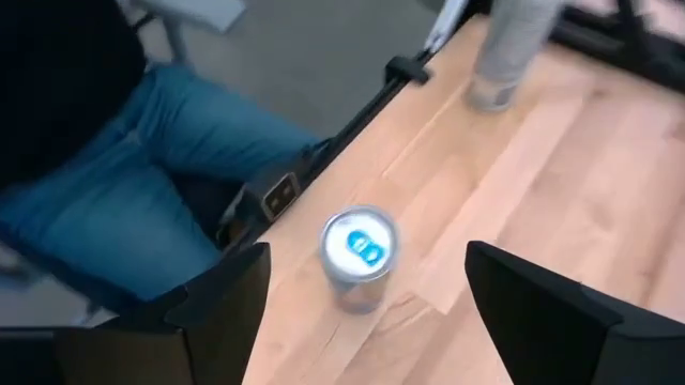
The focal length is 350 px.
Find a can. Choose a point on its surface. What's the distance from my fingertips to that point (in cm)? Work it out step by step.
Where the fingertips would meet: pixel (374, 254), depth ≈ 10.9 cm
Can: pixel (360, 240), depth ≈ 22.2 cm
Ahead = object depth − fingertip depth = 22.2 − 10.9 = 11.3 cm
Right of the fingertips ≈ 0.2 cm
Down from the fingertips ≈ 1.0 cm
Total distance = √(ahead² + right² + down²) = √(11.3² + 0.2² + 1.0²) = 11.3 cm
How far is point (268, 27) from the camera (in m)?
1.757
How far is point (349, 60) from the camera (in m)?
1.612
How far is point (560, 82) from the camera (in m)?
0.454
